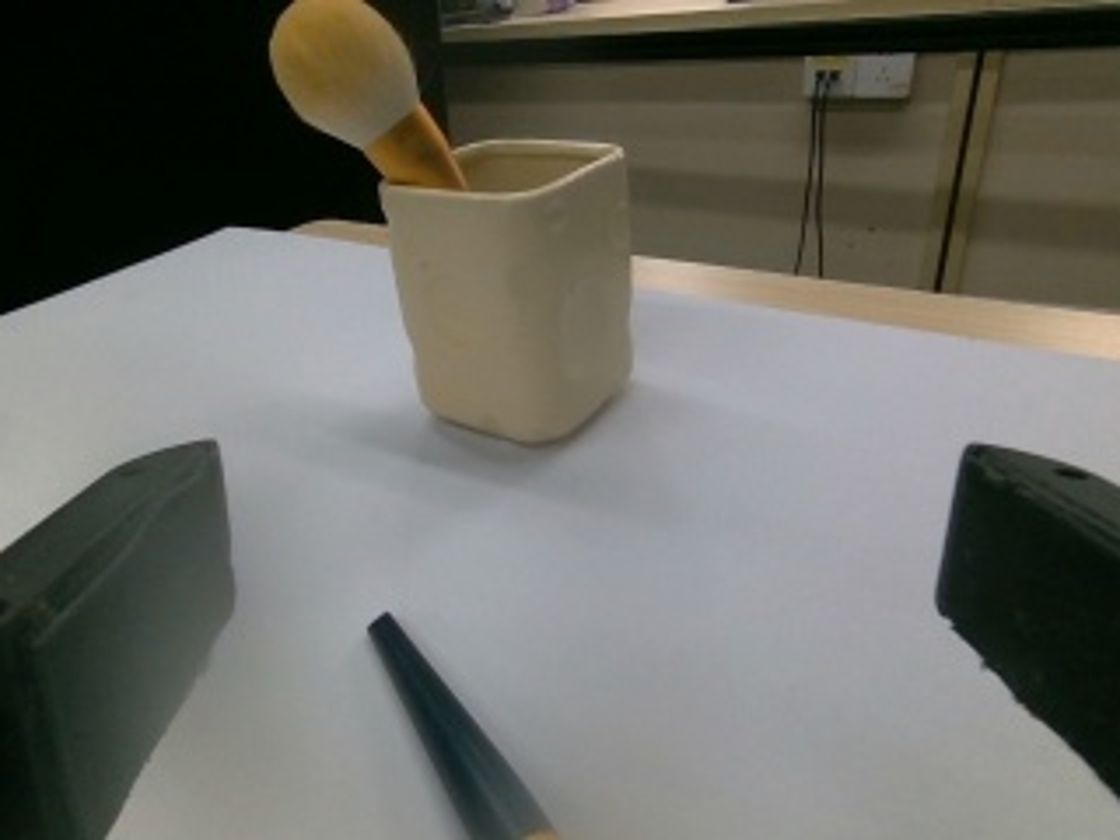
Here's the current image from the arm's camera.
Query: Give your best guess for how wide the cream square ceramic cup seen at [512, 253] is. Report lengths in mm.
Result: 94 mm
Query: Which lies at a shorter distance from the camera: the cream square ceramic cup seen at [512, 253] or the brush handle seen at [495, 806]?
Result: The brush handle
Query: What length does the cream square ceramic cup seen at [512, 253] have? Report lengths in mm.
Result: 134 mm
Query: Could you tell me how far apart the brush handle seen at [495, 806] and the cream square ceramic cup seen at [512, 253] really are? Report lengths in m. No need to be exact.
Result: 0.18 m
